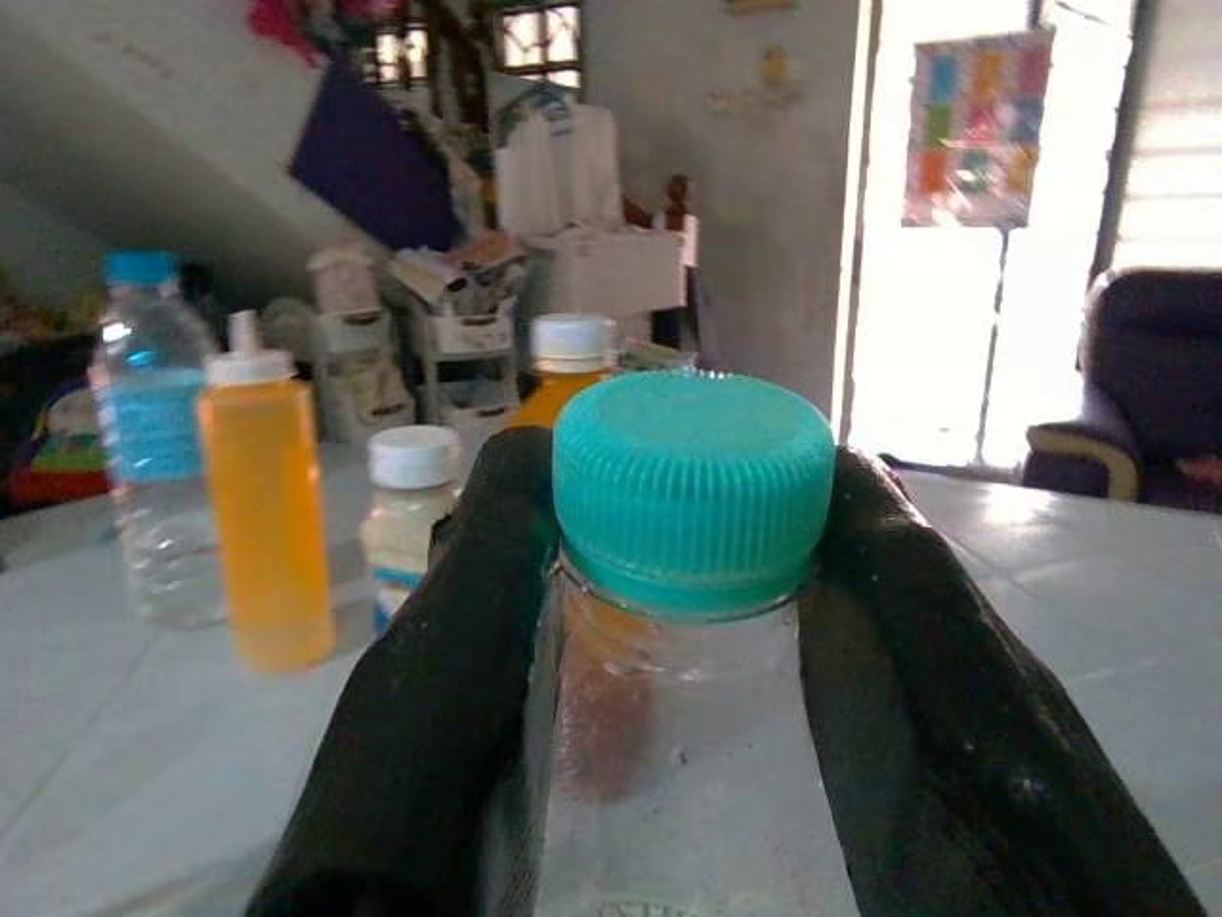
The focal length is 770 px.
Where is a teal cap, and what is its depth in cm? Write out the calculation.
Position in the image: (690, 476)
Endpoints: (556, 496), (829, 496)
Apparent size = 829 - 556 = 273 px
True size ≈ 2.7 cm
Depth = focal length · true size / apparent size = 770 · 2.7 / 273 = 7.6 cm
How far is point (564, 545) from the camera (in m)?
0.078
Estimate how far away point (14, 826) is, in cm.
30.3
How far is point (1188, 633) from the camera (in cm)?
45.3
